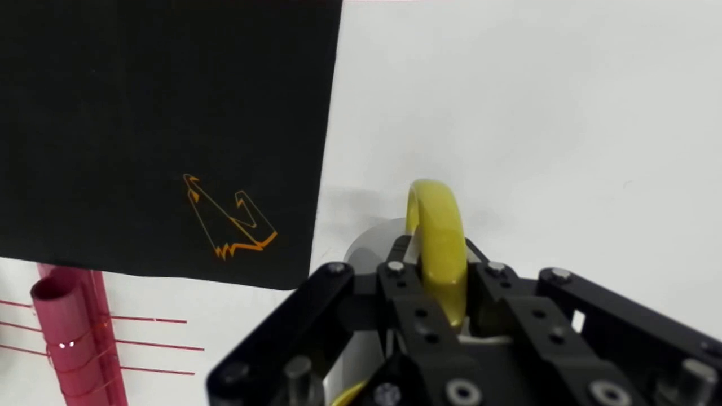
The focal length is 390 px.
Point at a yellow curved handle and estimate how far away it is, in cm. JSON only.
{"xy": [436, 206], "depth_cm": 15.1}
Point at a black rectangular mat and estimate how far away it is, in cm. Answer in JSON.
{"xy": [158, 112], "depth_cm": 20.9}
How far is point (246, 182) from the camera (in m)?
0.23
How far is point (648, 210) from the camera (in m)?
0.23
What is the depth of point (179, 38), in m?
0.19
